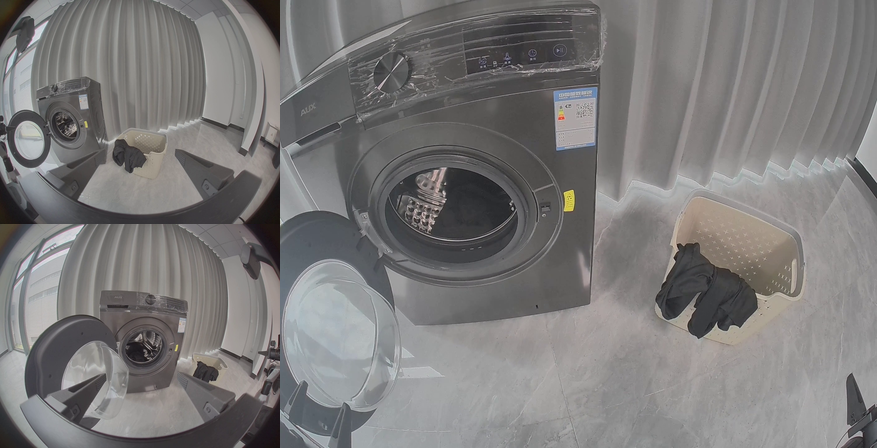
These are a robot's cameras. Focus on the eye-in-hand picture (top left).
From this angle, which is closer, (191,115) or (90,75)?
(90,75)

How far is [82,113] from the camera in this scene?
0.495m

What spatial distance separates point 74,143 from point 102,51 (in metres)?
1.076

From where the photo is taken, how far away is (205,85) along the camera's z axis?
1.486 meters

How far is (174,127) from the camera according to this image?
147.4 centimetres

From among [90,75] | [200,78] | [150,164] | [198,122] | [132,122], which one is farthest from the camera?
[198,122]

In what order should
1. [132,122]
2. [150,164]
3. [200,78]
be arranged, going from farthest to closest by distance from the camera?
[200,78] → [132,122] → [150,164]

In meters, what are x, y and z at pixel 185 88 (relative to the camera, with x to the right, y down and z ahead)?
(0.856, -0.442, 1.279)

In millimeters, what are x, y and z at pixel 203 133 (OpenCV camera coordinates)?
(1185, 400, 1152)

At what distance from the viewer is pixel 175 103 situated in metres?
1.301

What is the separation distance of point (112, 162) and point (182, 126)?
1.492m

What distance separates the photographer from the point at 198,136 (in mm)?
1081

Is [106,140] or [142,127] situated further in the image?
[142,127]

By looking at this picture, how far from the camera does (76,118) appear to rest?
0.493 m

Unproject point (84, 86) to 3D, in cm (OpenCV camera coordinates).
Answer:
(-39.2, -18.2, 44.6)

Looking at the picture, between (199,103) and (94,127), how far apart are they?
2.101m

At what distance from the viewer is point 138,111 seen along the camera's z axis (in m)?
1.102

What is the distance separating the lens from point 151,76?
1026mm

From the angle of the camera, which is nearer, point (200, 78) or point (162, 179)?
point (162, 179)

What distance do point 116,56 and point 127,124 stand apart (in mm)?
982

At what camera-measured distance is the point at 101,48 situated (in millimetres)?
706

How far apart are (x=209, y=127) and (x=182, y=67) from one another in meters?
1.417

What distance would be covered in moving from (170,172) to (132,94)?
3.303 feet
